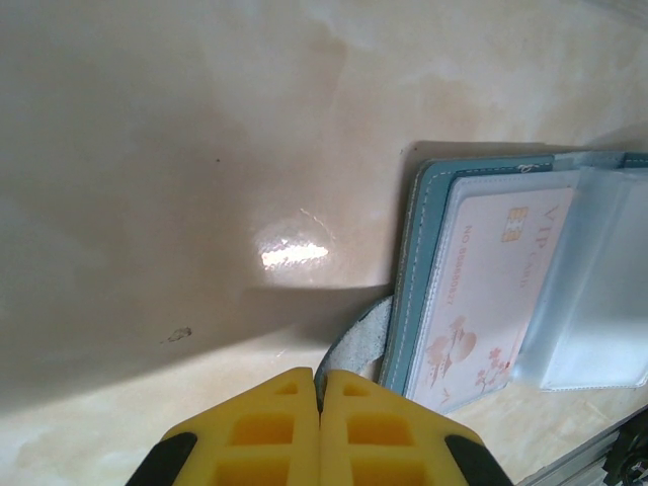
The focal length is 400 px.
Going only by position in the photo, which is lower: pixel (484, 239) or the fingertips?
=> the fingertips
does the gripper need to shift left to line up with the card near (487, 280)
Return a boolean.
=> false
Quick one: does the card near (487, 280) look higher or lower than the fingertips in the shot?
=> higher
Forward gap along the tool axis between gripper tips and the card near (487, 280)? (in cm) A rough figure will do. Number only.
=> 4
